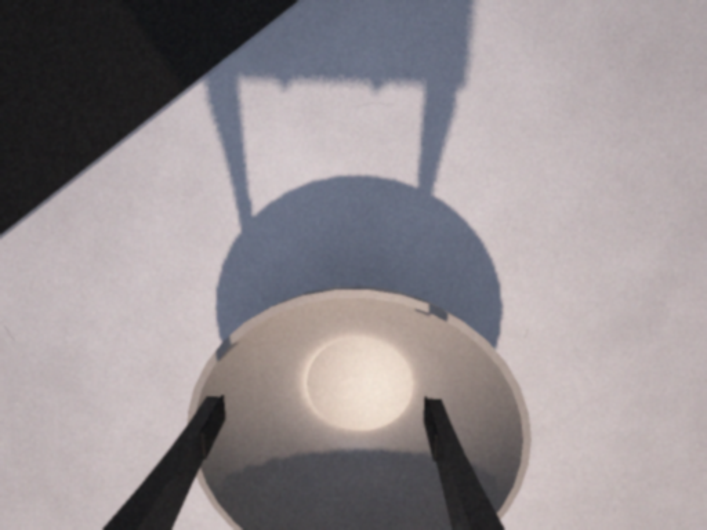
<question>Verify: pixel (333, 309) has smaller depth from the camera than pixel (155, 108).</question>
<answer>yes</answer>
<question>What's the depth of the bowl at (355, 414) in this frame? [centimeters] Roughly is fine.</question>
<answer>21 centimeters</answer>
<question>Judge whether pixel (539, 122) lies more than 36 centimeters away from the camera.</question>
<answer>no</answer>
